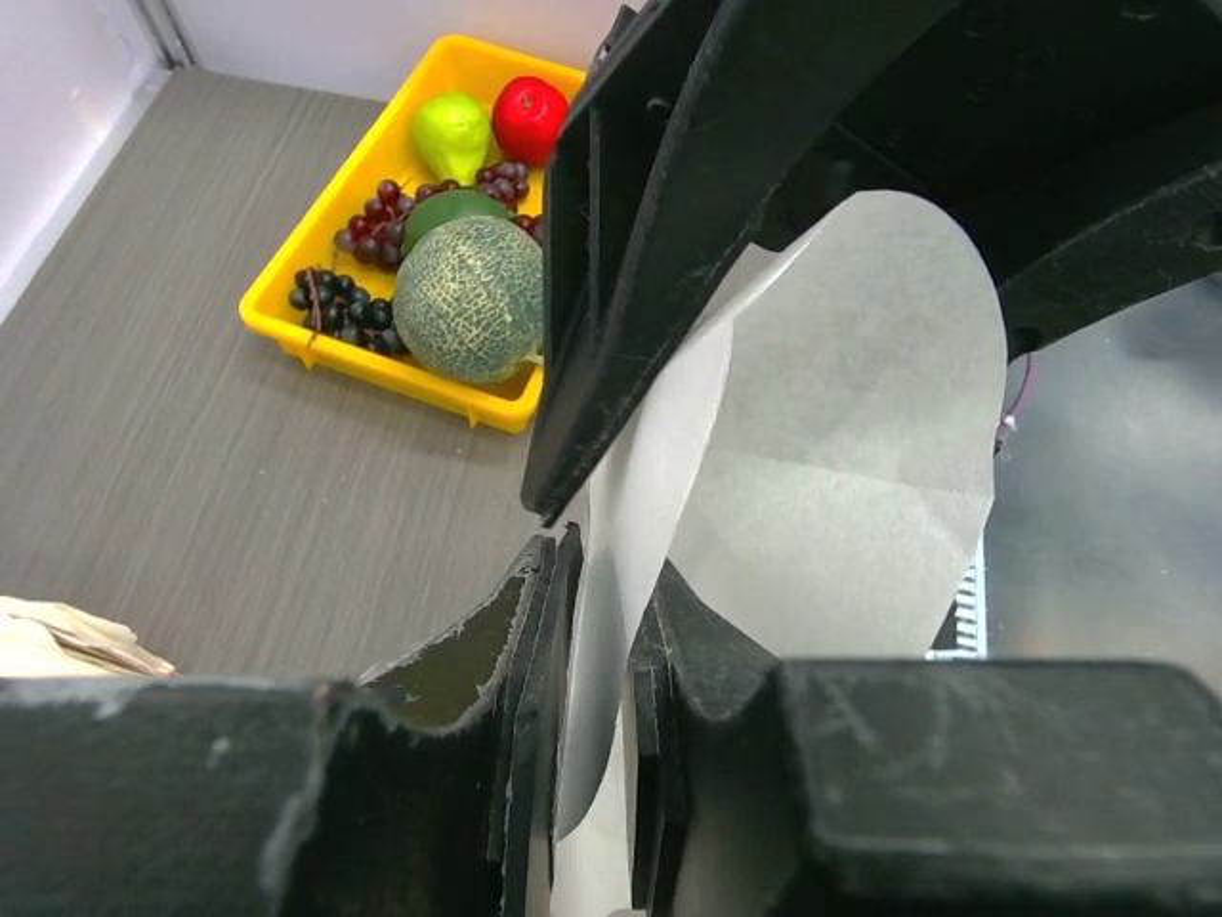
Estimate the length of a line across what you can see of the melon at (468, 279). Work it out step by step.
Real span ≈ 11.2 cm
Opposite edges: (468, 216), (468, 381)
Span in pixels = 381 − 216 = 165 px
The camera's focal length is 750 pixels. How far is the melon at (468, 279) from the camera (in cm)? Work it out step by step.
Distance = focal length × real span ÷ span in pixels = 750 × 11.2 ÷ 165 = 50.9 cm
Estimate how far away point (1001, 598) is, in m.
0.568
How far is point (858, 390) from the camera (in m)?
0.131
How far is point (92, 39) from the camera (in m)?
0.709
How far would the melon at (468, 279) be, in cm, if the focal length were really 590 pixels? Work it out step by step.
Distance = focal length × real span ÷ span in pixels = 590 × 11.2 ÷ 165 = 40.0 cm
